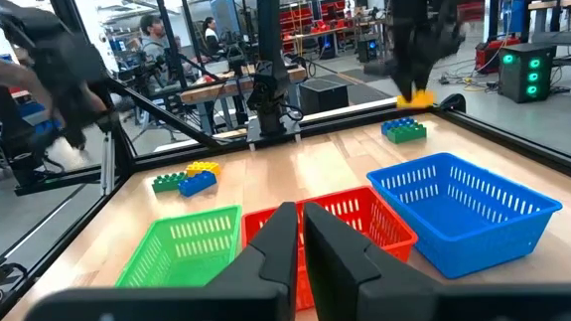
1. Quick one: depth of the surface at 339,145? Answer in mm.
about 663mm
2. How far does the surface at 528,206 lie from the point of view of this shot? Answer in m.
about 0.307m
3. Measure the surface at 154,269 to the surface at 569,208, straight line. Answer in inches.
about 18.2in
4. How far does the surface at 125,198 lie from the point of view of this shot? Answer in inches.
about 24.4in
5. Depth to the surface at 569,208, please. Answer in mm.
about 361mm
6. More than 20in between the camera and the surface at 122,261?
nope
